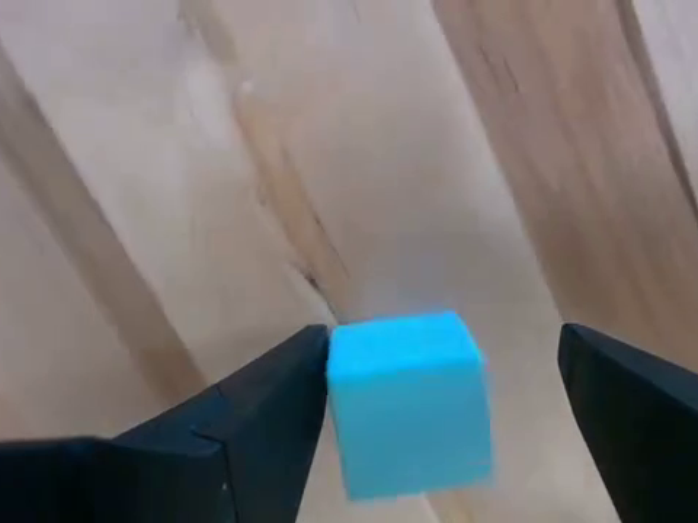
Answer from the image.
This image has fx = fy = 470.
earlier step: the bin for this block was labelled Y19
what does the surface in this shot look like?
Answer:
it's a light wooden surface with darker brown streaks and visible grain.
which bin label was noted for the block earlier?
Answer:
bin Y19
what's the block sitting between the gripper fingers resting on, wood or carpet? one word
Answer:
wood
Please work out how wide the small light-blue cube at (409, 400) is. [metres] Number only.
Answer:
0.031
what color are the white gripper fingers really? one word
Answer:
black
